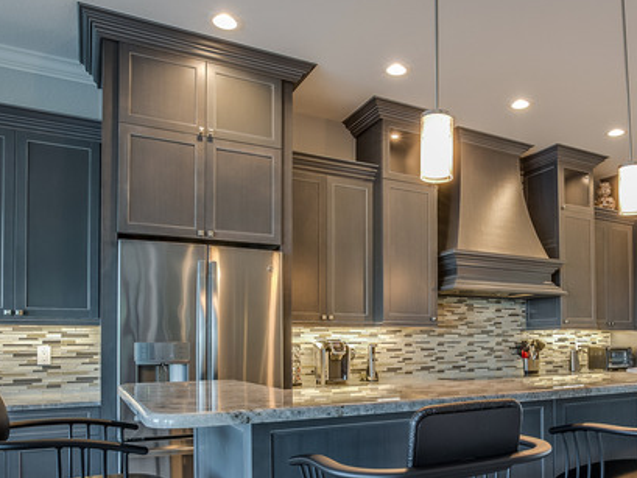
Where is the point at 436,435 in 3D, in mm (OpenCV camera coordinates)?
(242, 400, 1216)

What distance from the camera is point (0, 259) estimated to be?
11.5ft

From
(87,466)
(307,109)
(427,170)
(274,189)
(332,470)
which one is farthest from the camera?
(307,109)

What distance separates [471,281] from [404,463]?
2.76m

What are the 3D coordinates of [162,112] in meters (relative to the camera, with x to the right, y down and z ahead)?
(-0.78, -0.65, 3.42)

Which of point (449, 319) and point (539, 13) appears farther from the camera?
point (449, 319)

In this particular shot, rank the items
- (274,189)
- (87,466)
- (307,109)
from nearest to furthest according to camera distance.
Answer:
(87,466)
(274,189)
(307,109)

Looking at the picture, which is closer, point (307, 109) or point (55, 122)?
point (55, 122)

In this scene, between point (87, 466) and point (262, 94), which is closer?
point (87, 466)

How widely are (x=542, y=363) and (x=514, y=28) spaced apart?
130 inches

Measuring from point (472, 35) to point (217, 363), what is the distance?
2194 millimetres

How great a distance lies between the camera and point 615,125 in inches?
175

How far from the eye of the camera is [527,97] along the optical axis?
4.01 metres

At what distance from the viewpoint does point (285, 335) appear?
3550 millimetres

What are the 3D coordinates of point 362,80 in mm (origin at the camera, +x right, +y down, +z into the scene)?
(290, -990, 3922)

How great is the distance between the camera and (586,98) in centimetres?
398

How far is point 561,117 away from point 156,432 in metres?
3.37

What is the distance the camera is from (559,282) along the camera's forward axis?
4924mm

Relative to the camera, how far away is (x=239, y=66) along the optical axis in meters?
3.60

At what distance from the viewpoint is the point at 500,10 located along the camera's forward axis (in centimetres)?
299

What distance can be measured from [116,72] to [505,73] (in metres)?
2.16

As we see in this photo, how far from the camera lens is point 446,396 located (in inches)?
65.1

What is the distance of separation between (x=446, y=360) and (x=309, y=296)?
1.48 m
